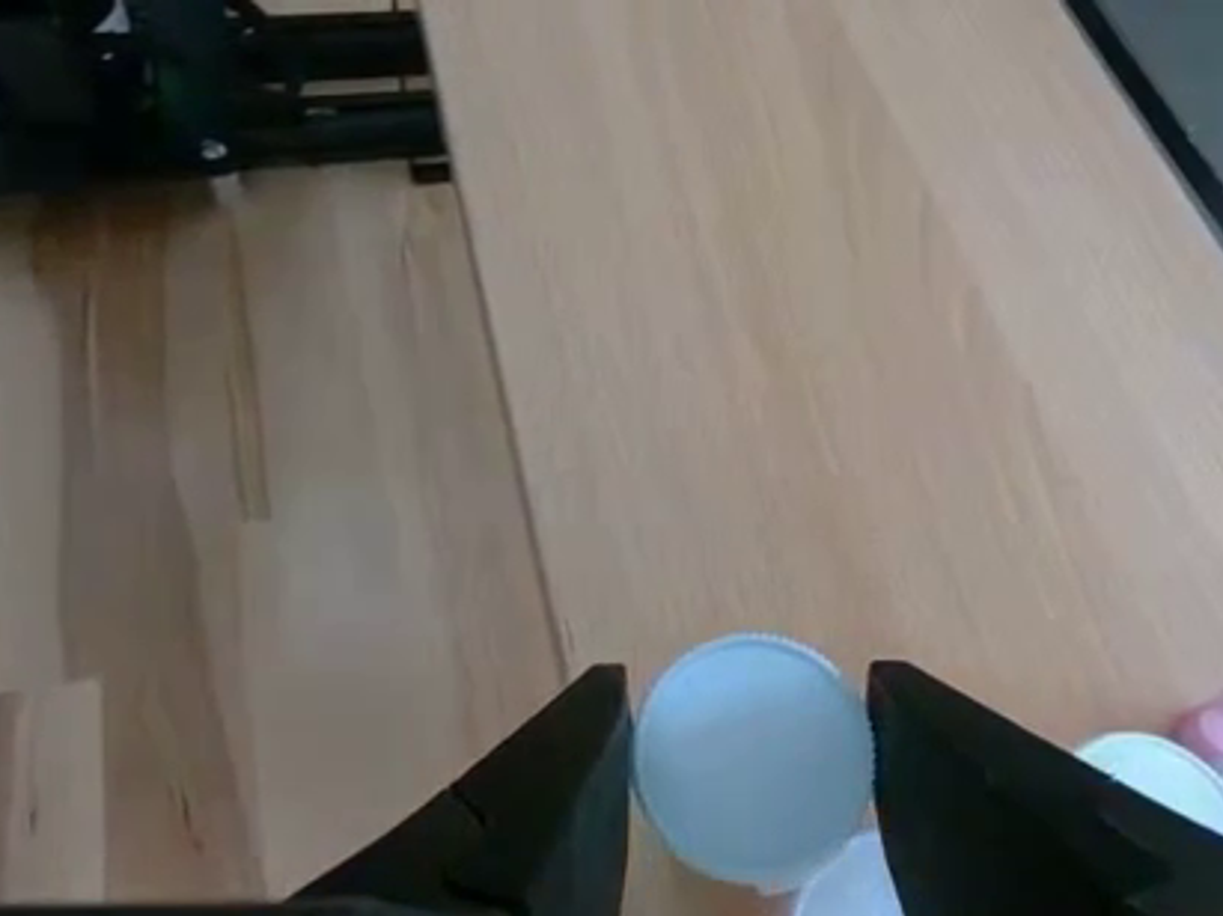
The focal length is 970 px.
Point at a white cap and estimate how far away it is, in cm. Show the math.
Location: (754, 756)
Opposite edges: (752, 634), (752, 884)
Size in pixels = 884 − 634 = 250 px
Real size ≈ 2.6 cm
Depth = focal length × real size ÷ size in pixels = 970 × 2.6 ÷ 250 = 10.1 cm
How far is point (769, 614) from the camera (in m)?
0.186
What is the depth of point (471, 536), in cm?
34.4
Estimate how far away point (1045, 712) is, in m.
0.185
